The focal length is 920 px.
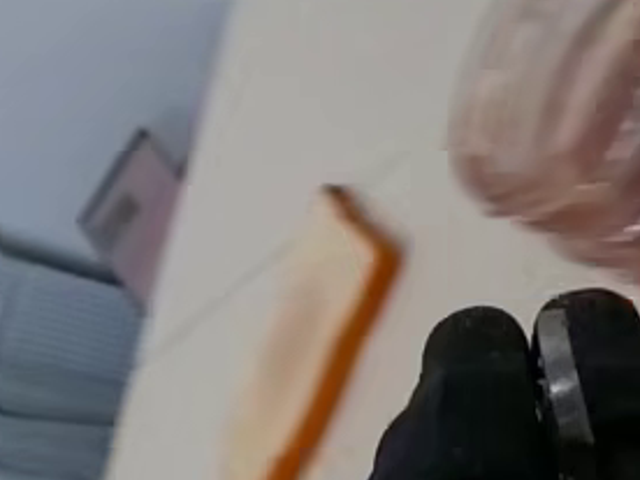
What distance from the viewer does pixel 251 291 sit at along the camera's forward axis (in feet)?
1.743

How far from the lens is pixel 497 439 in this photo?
6.6 centimetres

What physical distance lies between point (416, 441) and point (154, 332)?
2.173 feet

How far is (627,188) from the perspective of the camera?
0.423 feet

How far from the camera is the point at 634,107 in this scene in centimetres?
12.2

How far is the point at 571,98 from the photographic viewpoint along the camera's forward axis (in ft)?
0.441

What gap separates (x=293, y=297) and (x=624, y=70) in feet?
1.011

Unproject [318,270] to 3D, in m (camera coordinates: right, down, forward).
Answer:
(0.001, 0.013, 0.405)

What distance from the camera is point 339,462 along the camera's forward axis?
0.352 m

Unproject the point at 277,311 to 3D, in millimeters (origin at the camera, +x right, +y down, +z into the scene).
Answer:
(-19, 34, 437)

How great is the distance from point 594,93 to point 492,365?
0.210 ft

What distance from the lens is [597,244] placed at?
138 mm

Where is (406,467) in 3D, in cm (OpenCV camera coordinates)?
(0.7, 1.7, 6.7)

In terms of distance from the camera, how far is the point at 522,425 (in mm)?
69

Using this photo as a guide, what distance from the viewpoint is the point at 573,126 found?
0.430ft
